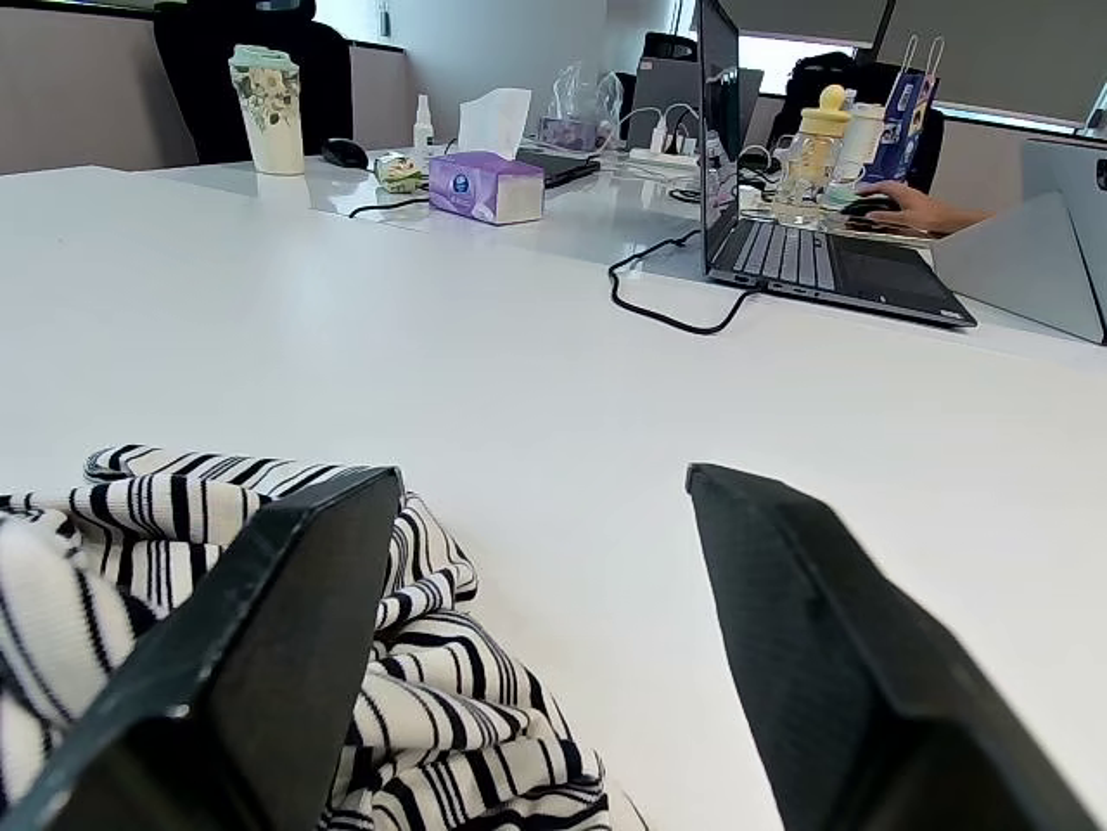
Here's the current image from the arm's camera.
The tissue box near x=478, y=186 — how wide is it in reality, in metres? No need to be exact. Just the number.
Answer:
0.08
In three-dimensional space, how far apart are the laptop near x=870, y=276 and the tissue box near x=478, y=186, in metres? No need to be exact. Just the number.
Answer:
0.46
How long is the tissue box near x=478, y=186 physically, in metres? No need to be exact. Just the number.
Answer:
0.15
